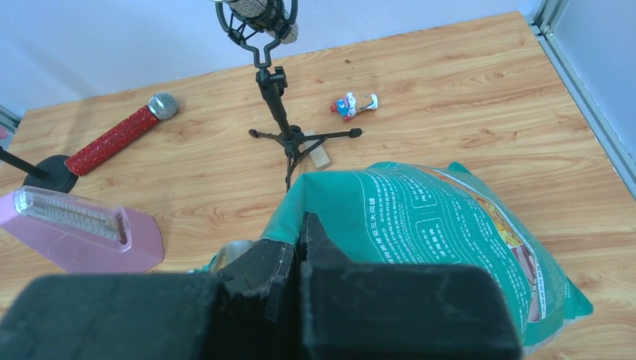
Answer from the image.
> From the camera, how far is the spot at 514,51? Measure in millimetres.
570
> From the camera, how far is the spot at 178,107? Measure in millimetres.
649
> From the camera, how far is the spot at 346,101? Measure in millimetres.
543
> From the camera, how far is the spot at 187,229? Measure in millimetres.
525
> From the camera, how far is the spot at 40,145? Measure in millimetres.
691
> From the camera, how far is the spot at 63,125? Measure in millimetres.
707
